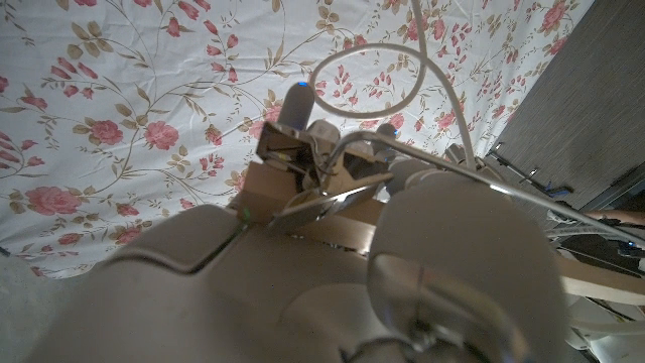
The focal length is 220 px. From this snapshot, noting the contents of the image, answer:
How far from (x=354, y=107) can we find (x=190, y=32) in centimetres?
37.8

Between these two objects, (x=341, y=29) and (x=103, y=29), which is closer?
(x=103, y=29)

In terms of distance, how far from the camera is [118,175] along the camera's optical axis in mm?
465

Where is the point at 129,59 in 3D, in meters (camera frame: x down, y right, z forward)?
(-0.192, -0.310, 0.364)

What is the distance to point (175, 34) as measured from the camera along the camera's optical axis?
367 mm

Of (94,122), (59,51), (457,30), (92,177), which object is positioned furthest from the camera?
(457,30)

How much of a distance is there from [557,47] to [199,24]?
1092mm

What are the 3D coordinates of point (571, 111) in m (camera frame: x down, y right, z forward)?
(-0.466, 1.682, 1.487)

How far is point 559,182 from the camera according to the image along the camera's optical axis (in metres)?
1.656

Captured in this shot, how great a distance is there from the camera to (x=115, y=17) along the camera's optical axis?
330mm

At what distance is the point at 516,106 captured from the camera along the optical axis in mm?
877

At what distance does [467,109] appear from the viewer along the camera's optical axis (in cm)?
77.5

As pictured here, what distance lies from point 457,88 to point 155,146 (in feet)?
2.706

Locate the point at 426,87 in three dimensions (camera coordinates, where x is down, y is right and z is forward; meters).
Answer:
(-0.268, 0.311, 0.646)

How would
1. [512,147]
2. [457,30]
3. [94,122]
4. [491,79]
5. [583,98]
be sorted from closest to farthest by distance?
1. [94,122]
2. [457,30]
3. [491,79]
4. [583,98]
5. [512,147]

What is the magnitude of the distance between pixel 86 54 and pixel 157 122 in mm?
124

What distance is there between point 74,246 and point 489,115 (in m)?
1.313

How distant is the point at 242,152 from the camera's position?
53.9 centimetres

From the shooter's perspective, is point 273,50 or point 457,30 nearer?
point 273,50

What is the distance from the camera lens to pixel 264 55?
17.17 inches

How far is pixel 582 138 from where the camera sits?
1493mm

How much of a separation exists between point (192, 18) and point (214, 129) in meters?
0.183

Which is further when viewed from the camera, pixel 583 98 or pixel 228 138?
pixel 583 98
